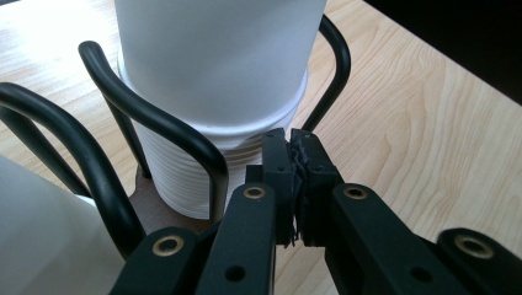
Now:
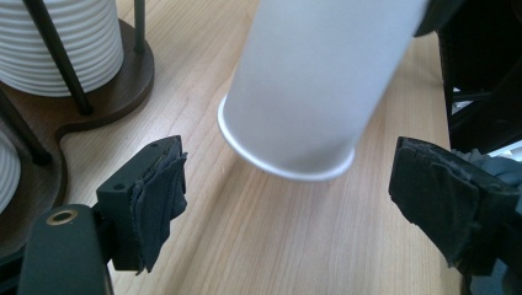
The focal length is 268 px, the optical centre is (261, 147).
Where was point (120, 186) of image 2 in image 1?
on the gripper
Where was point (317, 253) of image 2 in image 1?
out of view
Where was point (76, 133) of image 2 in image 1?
hidden
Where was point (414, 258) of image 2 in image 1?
out of view
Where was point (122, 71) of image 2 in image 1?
hidden
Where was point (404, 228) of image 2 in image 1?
out of view
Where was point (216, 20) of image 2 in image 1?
[351, 140]
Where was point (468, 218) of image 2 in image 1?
on the gripper
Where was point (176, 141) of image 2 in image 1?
on the gripper
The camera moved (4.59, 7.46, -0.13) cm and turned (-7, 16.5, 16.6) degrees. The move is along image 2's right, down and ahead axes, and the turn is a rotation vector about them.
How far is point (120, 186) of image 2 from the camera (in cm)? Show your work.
Same point in image 1: it moves with the camera, so can't triangulate
Estimated depth ≈ 6.4 cm
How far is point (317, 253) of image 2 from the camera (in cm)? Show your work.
Same point in image 1: out of view, so can't triangulate
Estimated depth ≈ 18.1 cm
